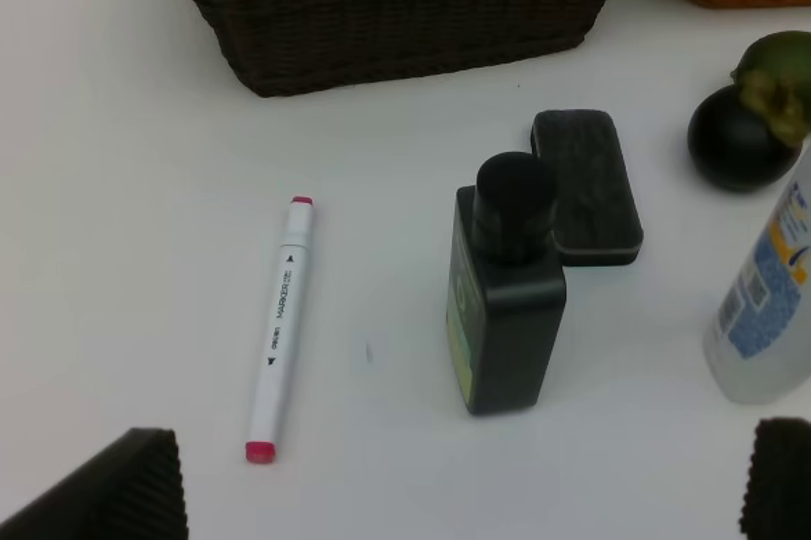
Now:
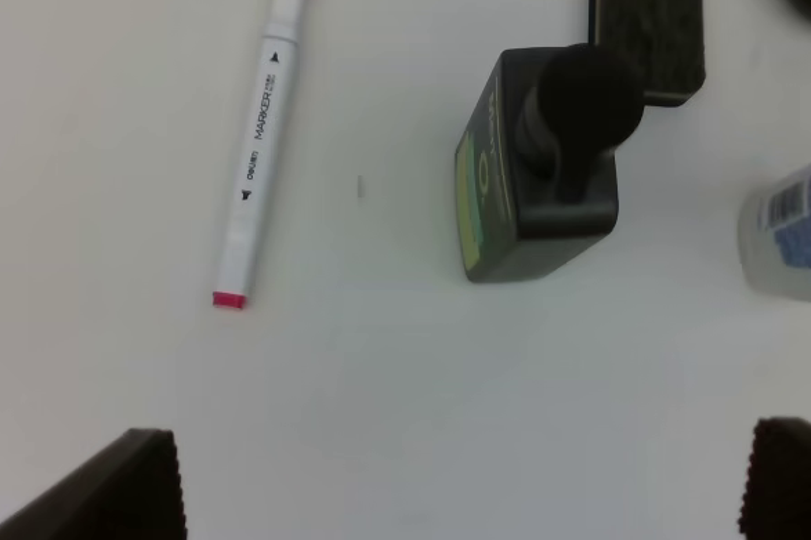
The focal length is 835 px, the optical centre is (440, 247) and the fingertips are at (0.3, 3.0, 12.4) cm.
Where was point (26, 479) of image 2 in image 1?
out of view
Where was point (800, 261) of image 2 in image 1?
[752, 348]
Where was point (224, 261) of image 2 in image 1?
[254, 415]
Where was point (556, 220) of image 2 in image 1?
[516, 299]
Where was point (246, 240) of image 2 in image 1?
[273, 396]
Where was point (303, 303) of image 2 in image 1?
[326, 449]
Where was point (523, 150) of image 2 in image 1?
[480, 245]
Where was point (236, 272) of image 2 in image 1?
[265, 423]
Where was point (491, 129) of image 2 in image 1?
[459, 252]
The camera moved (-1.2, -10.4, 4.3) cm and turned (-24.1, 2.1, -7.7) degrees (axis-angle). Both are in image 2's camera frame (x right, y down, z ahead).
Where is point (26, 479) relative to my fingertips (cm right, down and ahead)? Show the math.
Same point in image 1: out of view, so can't triangulate
Depth by eye: about 31.9 cm
Right of the camera: about -15.6 cm
Down from the camera: about 8.8 cm
Offset = (right, down, depth) - fingertips = (-15.6, 8.8, 31.9) - (0.3, 3.0, 12.4) = (-15.9, 5.8, 19.5) cm
Would closing now pinch that exact spot? no
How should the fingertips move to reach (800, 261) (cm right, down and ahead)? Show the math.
Same point in image 1: (752, 348)
Lens distortion: small
With the camera's turn undone = (752, 348) rotated by (24.1, -2.1, 7.7) degrees = (733, 31)
Disparity in y = 31 - 261 = -230 px
Pixels from centre = 31 - 247 = -216 px
Depth = (focal length * move down - pixels from centre * move ahead) / disparity = (835 * (-10.4) - (-216) * 4.3) / (-230) = (-8684 - (-928.8)) / (-230) = -7755.2 / (-230) = 33.7 cm
Right of the camera = (x - centre x) * depth / focal length = (800 - 440) * 33.7 / 835 = 14.5 cm
Down from the camera = (y - centre y) * depth / focal length = (261 - 247) * 33.7 / 835 = 0.6 cm
Offset = (right, down, depth) - fingertips = (14.5, 0.6, 33.7) - (0.3, 3.0, 12.4) = (14.2, -2.4, 21.3) cm
Would closing now pinch that exact spot? no
